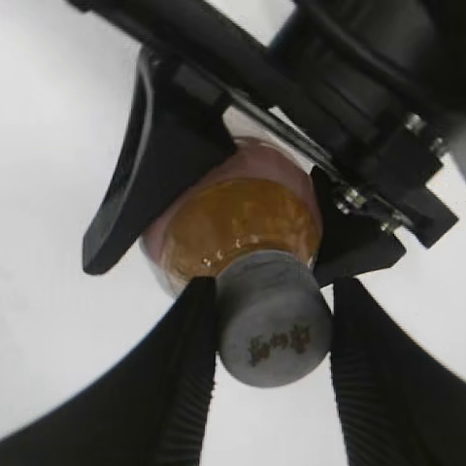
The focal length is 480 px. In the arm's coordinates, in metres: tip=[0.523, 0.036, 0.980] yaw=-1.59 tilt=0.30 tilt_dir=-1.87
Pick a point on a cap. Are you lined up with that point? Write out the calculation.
Cap: pixel (274, 321)
Going straight down, the gripper lands at: (276, 315)
Offset right in the image ~ -0.004 m
Offset up in the image ~ 0.010 m
Image right, in the arm's axes = (cos(yaw), sin(yaw)) = (cos(-1.59), sin(-1.59)) = (-0.019, -1.000)
Image up, in the arm's axes = (-sin(yaw), cos(yaw)) = (1.000, -0.019)
Move = offset right * image right + offset up * image up = -0.004 * (-0.019, -1.000) + 0.010 * (1.000, -0.019) = (0.010, 0.004) m
Goal = tip + move = (0.523, 0.036) + (0.010, 0.004) = (0.533, 0.040) m
Length of the move = sqrt(0.010**2 + 0.004**2) = 0.011 m
Lined up (within 0.02 m)? 0.011 < 0.02, so yes
